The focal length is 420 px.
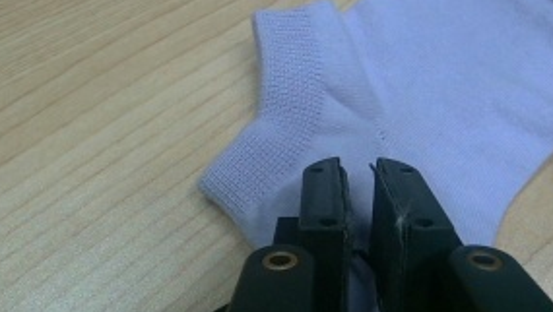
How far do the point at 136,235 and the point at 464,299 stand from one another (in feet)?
0.28

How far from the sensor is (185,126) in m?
0.13

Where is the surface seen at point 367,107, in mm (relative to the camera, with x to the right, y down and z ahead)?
(27, -14, 123)

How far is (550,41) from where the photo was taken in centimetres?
13.9

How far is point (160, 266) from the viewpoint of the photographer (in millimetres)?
109

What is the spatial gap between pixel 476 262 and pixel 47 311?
0.10 metres

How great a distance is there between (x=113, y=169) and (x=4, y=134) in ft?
0.11

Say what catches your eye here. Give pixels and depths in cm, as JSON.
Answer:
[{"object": "sock", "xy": [499, 57], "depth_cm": 13.6}, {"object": "ribbed cuff", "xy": [290, 76], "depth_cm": 12.2}]

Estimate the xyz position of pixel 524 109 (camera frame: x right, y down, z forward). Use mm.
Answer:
(79, -15, 127)

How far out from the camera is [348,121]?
121mm

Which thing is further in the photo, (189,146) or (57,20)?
(57,20)

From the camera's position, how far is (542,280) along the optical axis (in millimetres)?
105

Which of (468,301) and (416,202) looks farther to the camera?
(416,202)

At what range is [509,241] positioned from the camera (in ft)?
0.36

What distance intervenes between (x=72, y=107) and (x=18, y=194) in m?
0.03

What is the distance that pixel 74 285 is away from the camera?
0.11 meters

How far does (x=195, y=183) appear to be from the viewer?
120 millimetres

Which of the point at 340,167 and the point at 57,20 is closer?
the point at 340,167
